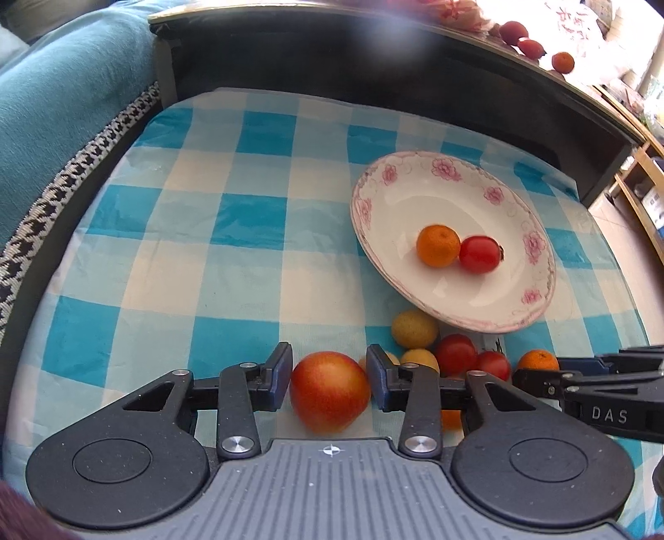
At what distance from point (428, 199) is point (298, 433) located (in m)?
0.22

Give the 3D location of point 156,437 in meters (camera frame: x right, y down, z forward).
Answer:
(-0.041, 0.036, 0.057)

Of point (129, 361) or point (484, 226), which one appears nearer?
point (129, 361)

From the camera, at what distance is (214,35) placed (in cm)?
21.0

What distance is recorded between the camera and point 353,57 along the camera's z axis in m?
0.24

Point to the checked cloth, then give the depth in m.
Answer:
[233,232], 0.227 m

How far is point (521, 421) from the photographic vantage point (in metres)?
0.06

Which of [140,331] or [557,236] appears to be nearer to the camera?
[140,331]

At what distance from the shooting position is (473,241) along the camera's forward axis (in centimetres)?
21.9

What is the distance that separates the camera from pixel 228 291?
201 millimetres

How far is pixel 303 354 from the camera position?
188mm

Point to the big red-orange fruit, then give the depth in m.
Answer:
[330, 391], 0.124 m

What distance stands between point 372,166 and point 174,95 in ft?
0.76

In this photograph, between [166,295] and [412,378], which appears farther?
[166,295]

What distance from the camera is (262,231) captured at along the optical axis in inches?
9.16

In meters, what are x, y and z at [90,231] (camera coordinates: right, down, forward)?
(-0.196, -0.041, 0.193)

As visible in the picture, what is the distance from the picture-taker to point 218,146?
273 millimetres

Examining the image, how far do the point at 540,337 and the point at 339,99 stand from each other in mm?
302

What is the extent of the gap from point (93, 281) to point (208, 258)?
0.09 metres
